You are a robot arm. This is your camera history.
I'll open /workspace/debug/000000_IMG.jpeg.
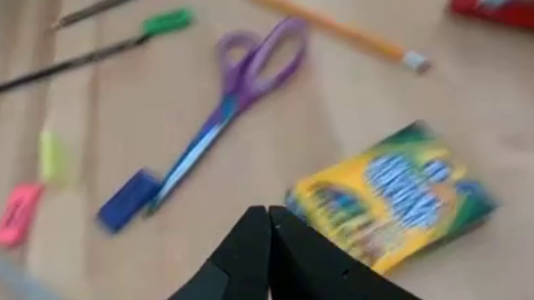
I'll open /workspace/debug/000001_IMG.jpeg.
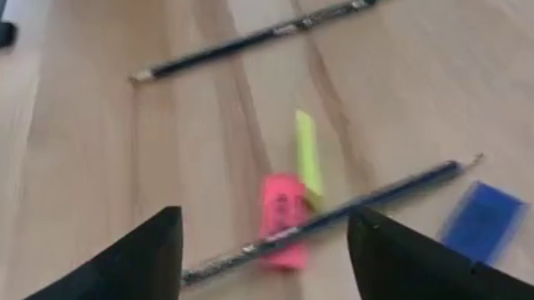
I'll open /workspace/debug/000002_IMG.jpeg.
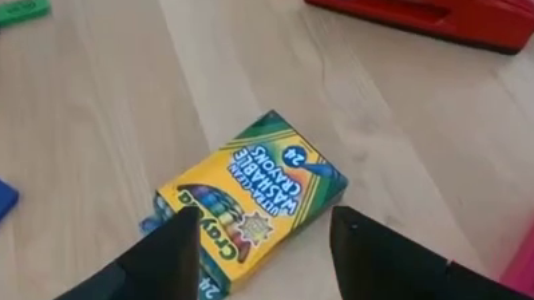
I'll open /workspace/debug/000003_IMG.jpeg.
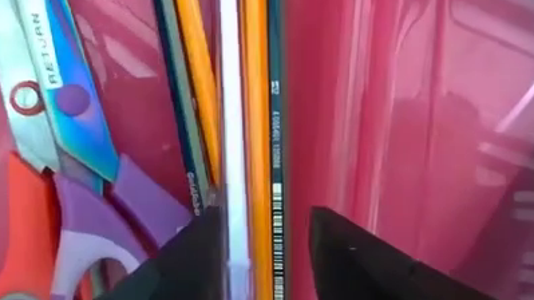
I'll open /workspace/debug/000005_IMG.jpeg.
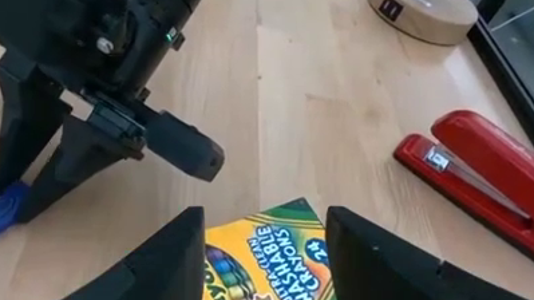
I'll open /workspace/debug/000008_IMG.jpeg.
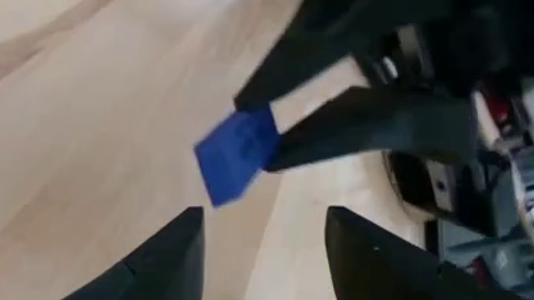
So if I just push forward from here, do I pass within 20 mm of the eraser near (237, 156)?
Yes

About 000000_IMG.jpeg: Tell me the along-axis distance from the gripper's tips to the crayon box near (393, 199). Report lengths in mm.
138

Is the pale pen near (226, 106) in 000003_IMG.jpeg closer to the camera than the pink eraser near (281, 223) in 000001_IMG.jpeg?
Yes

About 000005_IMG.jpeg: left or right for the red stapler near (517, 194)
right

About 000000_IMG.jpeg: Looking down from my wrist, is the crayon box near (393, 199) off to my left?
No

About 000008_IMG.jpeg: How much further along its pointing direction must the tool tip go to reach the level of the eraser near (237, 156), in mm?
29

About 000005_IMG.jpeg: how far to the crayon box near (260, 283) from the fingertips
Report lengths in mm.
140

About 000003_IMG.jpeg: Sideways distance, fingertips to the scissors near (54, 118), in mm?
62 to the left

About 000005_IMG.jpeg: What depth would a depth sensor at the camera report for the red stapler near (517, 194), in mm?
325

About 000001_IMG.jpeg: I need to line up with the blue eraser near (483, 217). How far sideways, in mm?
103 to the right

